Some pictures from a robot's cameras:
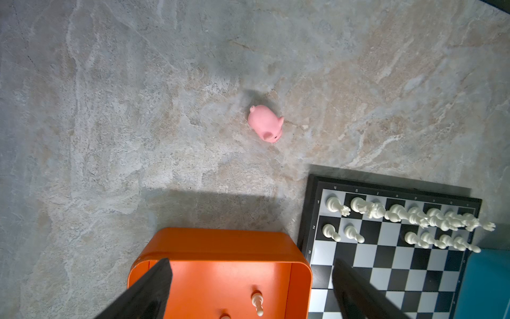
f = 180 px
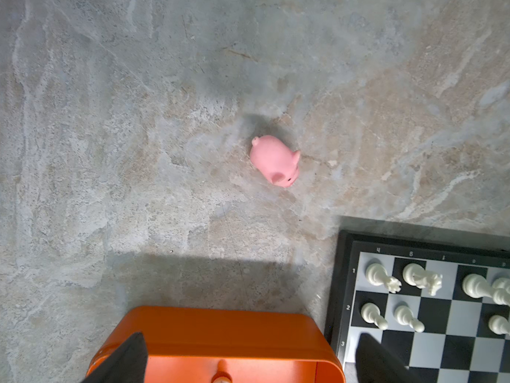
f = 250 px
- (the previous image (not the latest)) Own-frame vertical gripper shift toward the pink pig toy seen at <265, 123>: up
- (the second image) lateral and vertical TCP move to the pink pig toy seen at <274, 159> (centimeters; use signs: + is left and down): [-2.2, -2.6]
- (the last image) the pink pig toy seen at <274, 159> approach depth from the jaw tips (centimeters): 13.1
